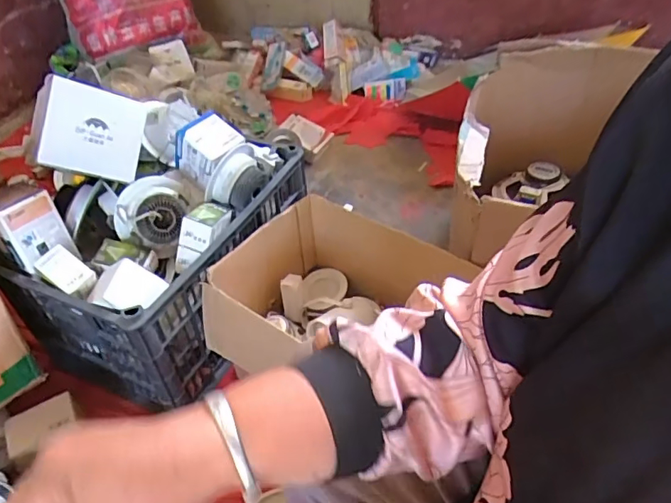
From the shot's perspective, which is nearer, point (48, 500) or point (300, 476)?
point (48, 500)

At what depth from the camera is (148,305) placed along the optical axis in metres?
0.76

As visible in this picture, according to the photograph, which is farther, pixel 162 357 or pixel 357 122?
pixel 357 122

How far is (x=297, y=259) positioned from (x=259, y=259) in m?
0.11

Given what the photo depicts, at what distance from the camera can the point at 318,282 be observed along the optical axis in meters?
1.02

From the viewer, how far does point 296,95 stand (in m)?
1.81

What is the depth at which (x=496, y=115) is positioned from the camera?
41.30 inches

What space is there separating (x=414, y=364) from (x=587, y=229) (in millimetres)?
133

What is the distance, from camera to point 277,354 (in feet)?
2.47

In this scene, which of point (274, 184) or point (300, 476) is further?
point (274, 184)

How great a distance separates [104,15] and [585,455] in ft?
6.83

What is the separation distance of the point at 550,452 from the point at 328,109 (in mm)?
1478

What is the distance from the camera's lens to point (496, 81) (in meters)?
1.02

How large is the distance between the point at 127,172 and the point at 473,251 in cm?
57.4

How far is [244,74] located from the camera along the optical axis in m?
1.80

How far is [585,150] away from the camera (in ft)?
3.77

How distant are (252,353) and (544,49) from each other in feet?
2.65

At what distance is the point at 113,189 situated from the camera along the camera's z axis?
923mm

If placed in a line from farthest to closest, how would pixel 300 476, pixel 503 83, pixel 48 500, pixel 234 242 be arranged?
pixel 503 83
pixel 234 242
pixel 300 476
pixel 48 500

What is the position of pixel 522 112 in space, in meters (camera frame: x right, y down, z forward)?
(0.376, -0.280, 1.072)

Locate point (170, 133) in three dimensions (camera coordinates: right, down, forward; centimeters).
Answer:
(-31.0, -22.2, 97.0)

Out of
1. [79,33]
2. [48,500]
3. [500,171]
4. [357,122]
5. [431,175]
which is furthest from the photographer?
[79,33]

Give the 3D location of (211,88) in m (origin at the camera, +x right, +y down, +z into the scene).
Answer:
(-0.376, -0.493, 1.568)
